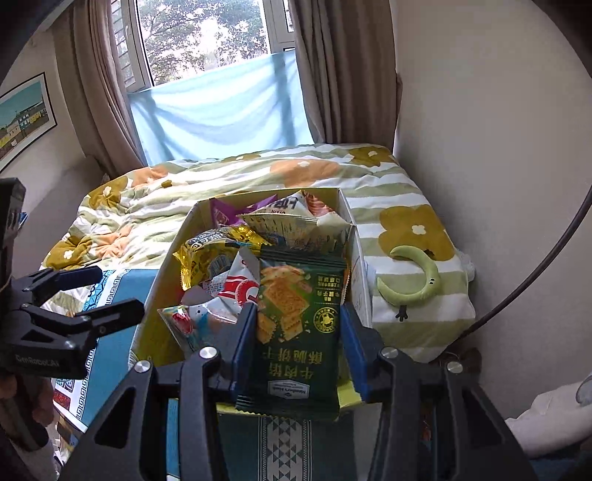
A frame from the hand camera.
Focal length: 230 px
Of the point at (276, 376) and the point at (442, 372), the more distant from the viewpoint is the point at (276, 376).
The distance from the point at (467, 350) to the point at (442, 372) is 74.3 cm.
The point at (276, 376) and the point at (199, 255) are 17.7 cm apart.
The z-distance from the camera to the point at (255, 107) is 123.1 cm.
Looking through the camera, the point at (467, 350) is about 53.1 cm away.
The scene depth at the point at (199, 255) is 23.5 cm.
Between the point at (281, 419) and the point at (267, 373), the greater distance from the camera belongs to the point at (281, 419).
